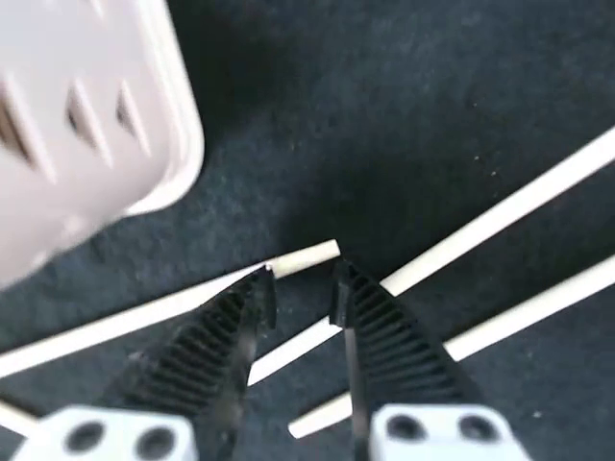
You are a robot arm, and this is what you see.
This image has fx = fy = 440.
depth at the black table seen at column 404, row 107:
4.3 inches
point-to-point distance point column 560, row 109–the black table seen at column 404, row 107:
1.5 inches
camera depth of point column 560, row 109:
4.2 inches
camera range to point column 250, row 276:
4.6 inches
point column 102, row 309 distance from point column 191, row 185:
2.0 inches
point column 223, row 269 to point column 250, row 276 straight line:
0.6 inches
estimated depth of point column 223, row 269:
5.1 inches
depth reading for point column 102, row 309:
5.4 inches
